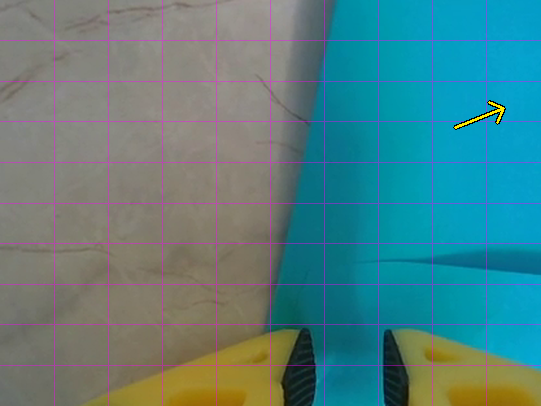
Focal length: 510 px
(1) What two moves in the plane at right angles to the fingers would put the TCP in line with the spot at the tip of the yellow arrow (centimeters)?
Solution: right 3.2 cm, up 3.8 cm
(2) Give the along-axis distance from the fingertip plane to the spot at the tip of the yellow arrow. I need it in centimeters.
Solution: 2.8 cm
